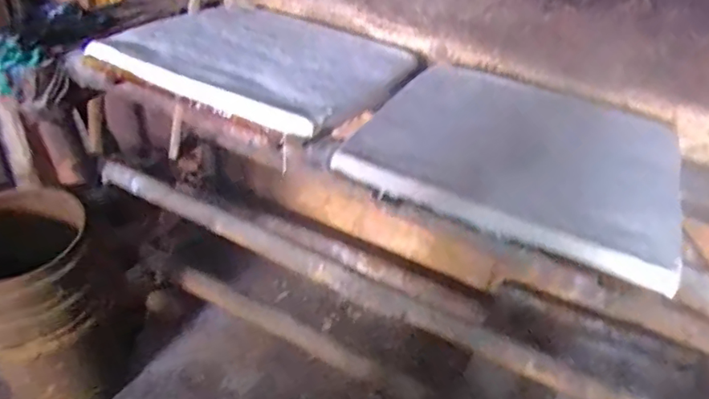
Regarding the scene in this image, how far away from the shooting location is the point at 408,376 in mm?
1507

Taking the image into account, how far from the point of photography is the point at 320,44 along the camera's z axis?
117.9 cm

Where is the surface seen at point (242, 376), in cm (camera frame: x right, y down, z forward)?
(-32.0, 50.8, 155.1)

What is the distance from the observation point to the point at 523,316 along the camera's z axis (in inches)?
60.38

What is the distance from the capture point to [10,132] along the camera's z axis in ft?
6.40

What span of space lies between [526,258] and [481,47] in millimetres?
615

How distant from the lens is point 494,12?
116.5 centimetres

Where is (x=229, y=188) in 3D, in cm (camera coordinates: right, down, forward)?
(-47.1, -4.3, 202.1)

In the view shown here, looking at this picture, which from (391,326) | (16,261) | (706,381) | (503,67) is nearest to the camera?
(16,261)

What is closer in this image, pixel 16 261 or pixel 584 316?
pixel 16 261

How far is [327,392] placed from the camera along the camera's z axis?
5.075ft

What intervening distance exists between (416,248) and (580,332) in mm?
515

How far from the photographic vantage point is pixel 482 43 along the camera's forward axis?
3.996 feet

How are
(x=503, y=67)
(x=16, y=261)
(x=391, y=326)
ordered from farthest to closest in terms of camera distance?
(x=391, y=326) → (x=503, y=67) → (x=16, y=261)

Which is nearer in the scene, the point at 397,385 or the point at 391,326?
the point at 397,385

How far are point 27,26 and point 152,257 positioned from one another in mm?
740

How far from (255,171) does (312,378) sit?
768 millimetres

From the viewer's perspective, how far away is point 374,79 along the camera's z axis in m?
1.09

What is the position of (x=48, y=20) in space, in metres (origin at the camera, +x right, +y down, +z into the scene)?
(-0.689, -0.404, 1.201)

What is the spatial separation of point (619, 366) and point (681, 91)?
2.453 feet

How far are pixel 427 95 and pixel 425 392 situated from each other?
32.05 inches

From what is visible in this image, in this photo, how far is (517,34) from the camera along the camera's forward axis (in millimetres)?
1177

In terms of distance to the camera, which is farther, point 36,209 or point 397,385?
point 397,385
